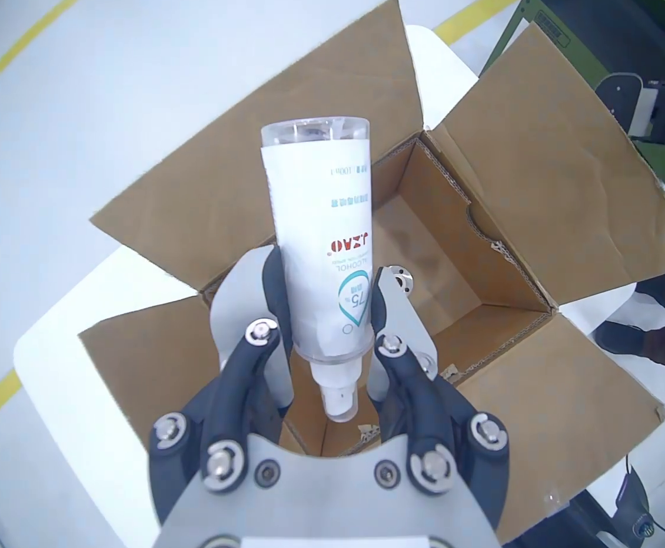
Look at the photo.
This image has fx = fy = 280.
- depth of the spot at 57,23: 48 inches
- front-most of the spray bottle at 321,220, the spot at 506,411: The spray bottle at 321,220
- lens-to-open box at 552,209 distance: 9 inches
